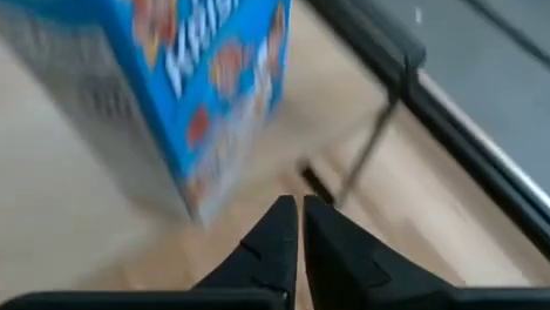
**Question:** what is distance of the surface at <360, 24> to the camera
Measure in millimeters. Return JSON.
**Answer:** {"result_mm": 165}

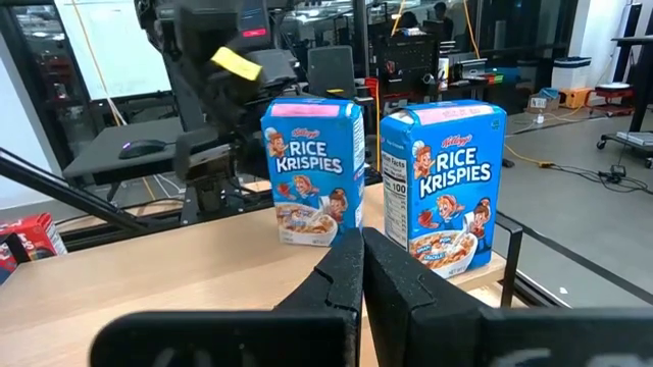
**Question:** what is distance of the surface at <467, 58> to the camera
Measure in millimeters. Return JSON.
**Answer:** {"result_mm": 3171}

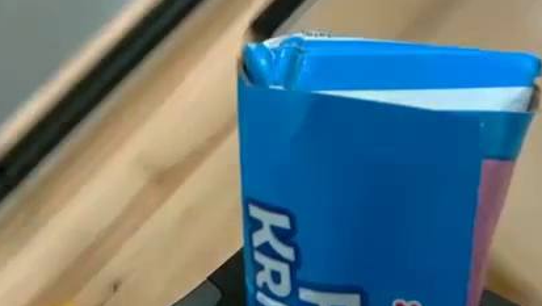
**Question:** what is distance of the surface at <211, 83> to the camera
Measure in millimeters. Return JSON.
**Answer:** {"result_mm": 358}

